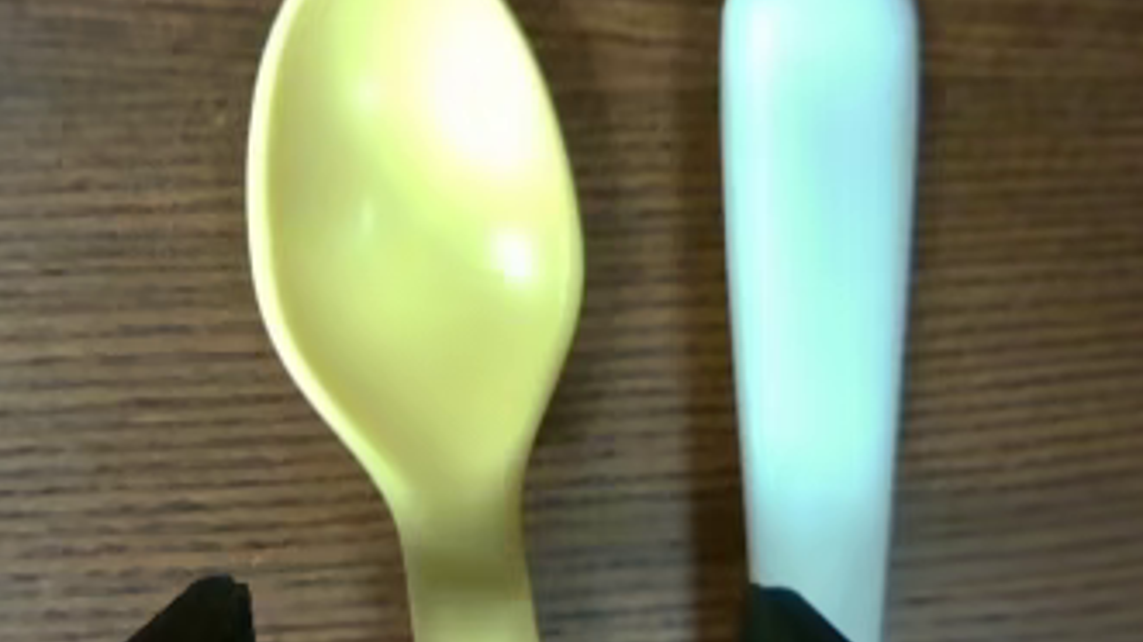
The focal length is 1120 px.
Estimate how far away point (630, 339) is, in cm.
12.5
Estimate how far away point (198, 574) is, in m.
0.120
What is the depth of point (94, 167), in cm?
11.8
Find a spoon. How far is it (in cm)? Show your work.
Location: (823, 18)
Opposite edges: (730, 293), (906, 293)
Apparent size = 906 − 730 = 176 px
Physical size ≈ 1.9 cm
Distance from the camera = focal length × physical size / apparent size = 1120 × 1.9 / 176 = 12.1 cm
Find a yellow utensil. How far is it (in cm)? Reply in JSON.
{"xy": [416, 215], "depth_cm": 11.2}
